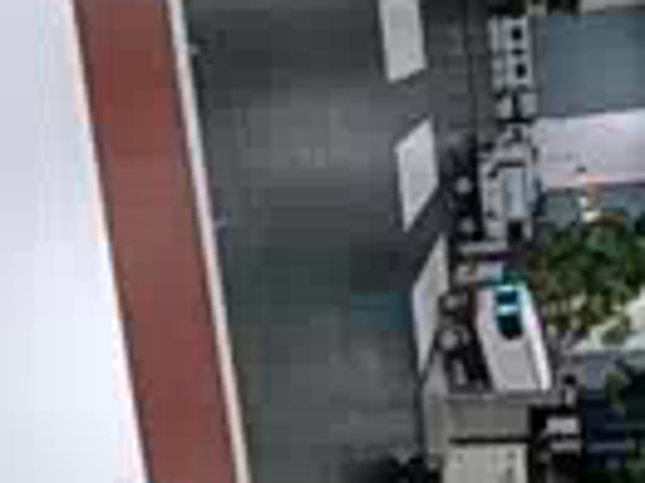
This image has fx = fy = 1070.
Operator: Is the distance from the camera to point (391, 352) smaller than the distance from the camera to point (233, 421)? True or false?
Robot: false
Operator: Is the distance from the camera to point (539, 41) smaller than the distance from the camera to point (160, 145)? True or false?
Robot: false
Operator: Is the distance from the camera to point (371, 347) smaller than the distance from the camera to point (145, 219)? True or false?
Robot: false
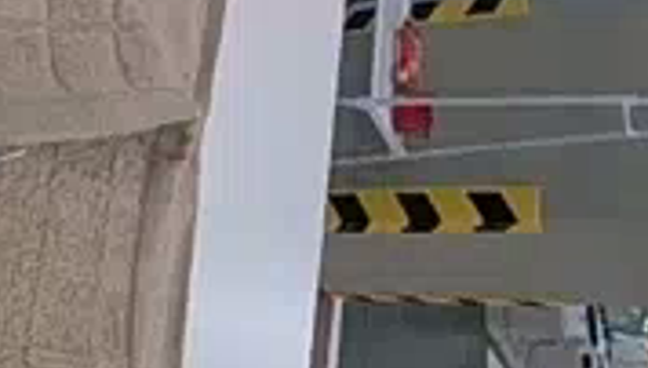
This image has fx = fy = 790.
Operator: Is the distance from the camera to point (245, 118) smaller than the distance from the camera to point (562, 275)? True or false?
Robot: true
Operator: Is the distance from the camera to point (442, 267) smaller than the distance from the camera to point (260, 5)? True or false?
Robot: false
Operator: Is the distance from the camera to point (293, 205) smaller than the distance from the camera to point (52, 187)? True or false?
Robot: false
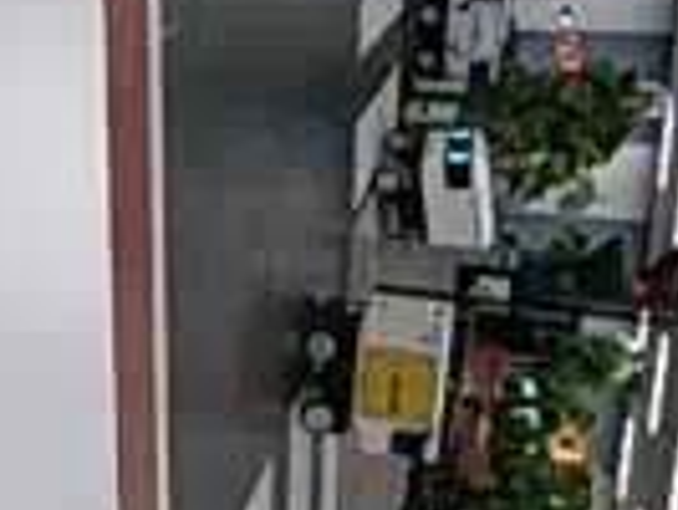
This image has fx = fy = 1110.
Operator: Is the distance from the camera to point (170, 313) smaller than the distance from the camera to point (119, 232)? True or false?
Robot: false
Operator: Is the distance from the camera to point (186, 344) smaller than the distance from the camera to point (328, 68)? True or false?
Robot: true
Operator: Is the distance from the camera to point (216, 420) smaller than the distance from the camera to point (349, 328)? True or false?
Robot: true
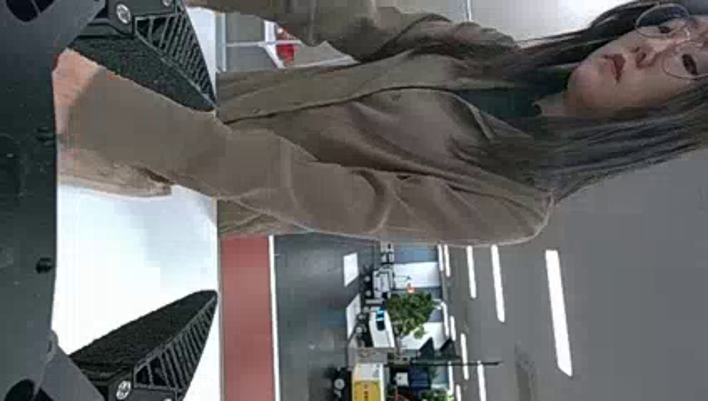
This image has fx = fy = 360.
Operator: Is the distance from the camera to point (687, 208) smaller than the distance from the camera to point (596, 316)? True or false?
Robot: true
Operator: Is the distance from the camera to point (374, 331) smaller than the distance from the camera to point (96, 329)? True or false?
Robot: false
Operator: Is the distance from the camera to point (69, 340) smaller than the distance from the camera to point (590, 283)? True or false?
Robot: true
